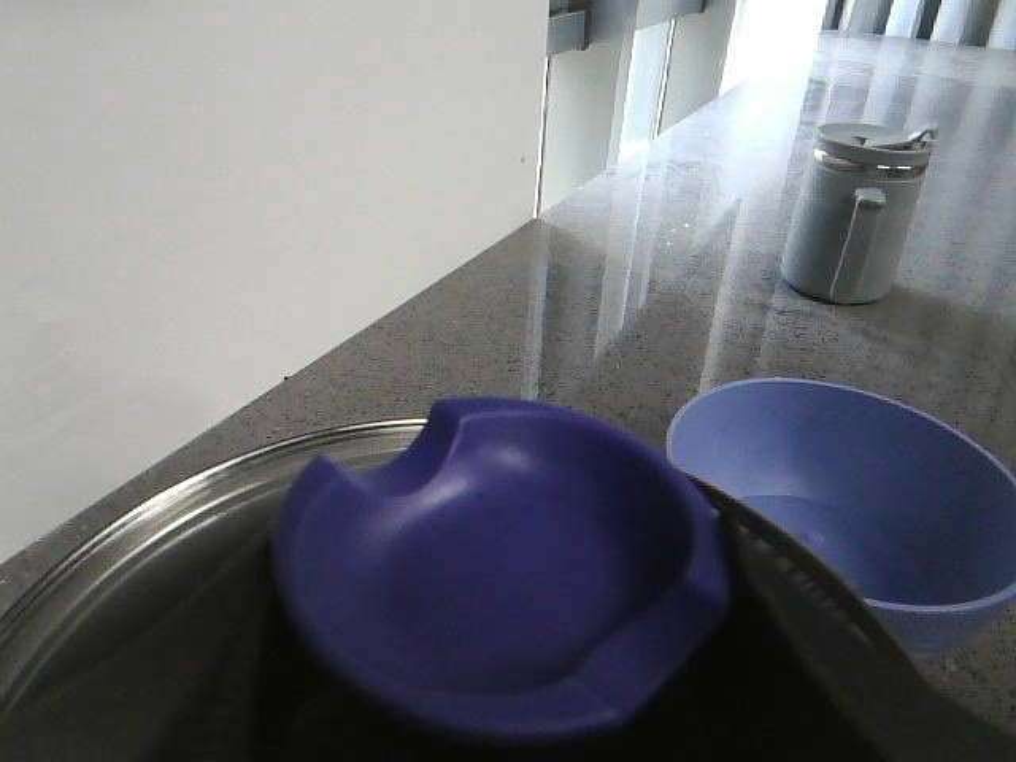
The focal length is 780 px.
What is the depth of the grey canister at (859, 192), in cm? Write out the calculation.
Real span ≈ 14.1 cm
Opposite edges: (829, 300), (878, 126)
Apparent span = sqrt((878 - 829)^2 + (300 - 126)^2) = 181 px
Depth = focal length * real span / apparent span = 780 * 14.1 / 181 = 60.8 cm
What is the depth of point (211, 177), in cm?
38.2
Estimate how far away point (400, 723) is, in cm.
7.9
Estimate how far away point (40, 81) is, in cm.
29.7
